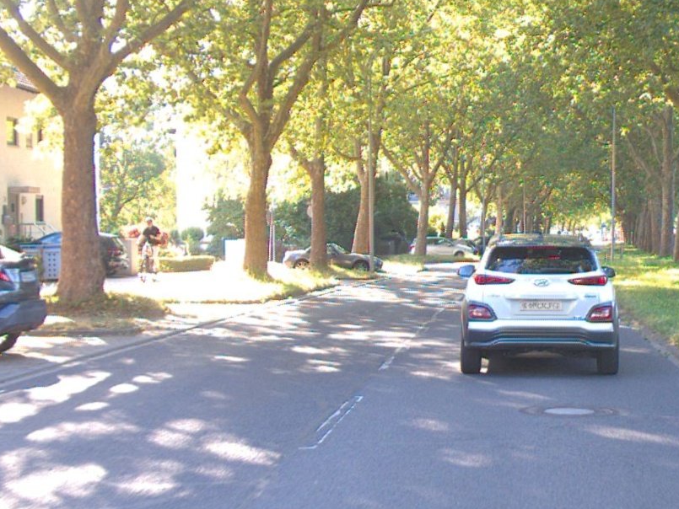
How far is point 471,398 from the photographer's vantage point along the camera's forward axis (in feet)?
43.0

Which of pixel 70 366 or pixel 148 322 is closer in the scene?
pixel 70 366

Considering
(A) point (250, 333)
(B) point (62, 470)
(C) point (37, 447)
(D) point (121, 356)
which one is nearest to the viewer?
(B) point (62, 470)

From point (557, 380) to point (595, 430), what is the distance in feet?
12.6

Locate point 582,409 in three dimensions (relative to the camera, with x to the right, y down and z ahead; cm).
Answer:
(219, 134, 1217)

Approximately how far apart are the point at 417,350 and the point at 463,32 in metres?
41.8

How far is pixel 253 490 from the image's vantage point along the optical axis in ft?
27.9

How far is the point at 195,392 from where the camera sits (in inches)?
547

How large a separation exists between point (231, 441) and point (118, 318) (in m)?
14.8

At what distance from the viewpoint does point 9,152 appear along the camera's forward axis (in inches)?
2080

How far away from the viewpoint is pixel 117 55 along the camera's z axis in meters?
25.5

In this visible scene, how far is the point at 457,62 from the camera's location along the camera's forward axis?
59.8 meters

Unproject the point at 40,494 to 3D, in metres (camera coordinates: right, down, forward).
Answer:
(-1.76, 1.37, 8.50)

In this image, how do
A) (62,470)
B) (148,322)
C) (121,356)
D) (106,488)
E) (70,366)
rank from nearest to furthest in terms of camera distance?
1. (106,488)
2. (62,470)
3. (70,366)
4. (121,356)
5. (148,322)

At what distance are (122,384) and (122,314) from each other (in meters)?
11.0

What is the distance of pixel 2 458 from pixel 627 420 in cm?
500

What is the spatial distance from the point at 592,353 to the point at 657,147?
65.1 meters

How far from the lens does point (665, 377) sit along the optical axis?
1481cm

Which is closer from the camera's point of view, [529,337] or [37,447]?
[37,447]

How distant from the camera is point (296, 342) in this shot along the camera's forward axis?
66.2ft

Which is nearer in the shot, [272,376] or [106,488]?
[106,488]

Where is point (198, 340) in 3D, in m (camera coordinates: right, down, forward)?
(-2.04, 1.20, 20.65)

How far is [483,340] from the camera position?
14.5m
